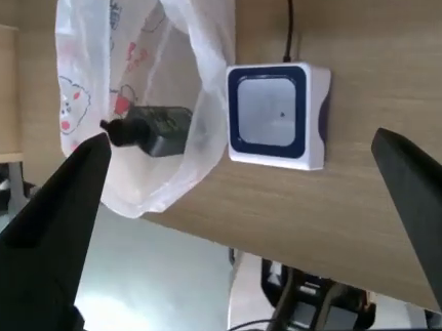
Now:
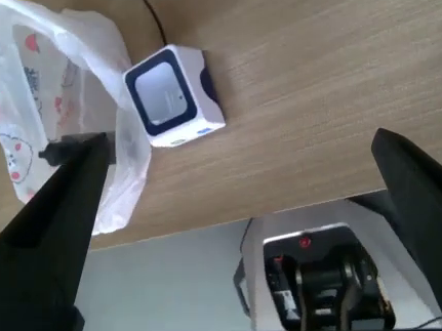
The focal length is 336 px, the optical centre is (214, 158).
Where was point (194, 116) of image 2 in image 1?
[297, 157]
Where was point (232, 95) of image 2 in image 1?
[343, 139]
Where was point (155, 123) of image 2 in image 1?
[246, 141]
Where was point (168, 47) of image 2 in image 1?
[300, 64]
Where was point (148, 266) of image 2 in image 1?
hidden
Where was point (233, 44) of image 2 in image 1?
[376, 81]
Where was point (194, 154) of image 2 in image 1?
[270, 179]
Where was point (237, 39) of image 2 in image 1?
[384, 77]
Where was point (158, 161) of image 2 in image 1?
[225, 165]
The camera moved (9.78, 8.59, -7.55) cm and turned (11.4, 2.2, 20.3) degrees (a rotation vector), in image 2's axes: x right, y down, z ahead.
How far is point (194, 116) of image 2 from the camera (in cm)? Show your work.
Match in image 1: (297, 157)
Lens distortion: small
Corrected for the turn = (297, 157) rotated by (-11.4, -2.2, -20.3) degrees = (291, 196)
Disparity in x = 291 - 194 = 97 px
Pixels from centre = 291 - 214 = 77 px
Depth = (focal length * move right - pixels from centre * move ahead) / disparity = (336 * 9.78 - 77 * (-7.55)) / 97 = (3286.08 - (-581.35)) / 97 = 3867.43 / 97 = 39.9 cm
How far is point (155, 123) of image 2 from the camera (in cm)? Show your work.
Match in image 1: (246, 141)
Lens distortion: small
Corrected for the turn = (246, 141) rotated by (-11.4, -2.2, -20.3) degrees = (237, 199)
Disparity in x = 237 - 155 = 82 px
Pixels from centre = 237 - 214 = 23 px
Depth = (focal length * move right - pixels from centre * move ahead) / disparity = (336 * 9.78 - 23 * (-7.55)) / 82 = (3286.08 - (-173.65)) / 82 = 3459.73 / 82 = 42.2 cm
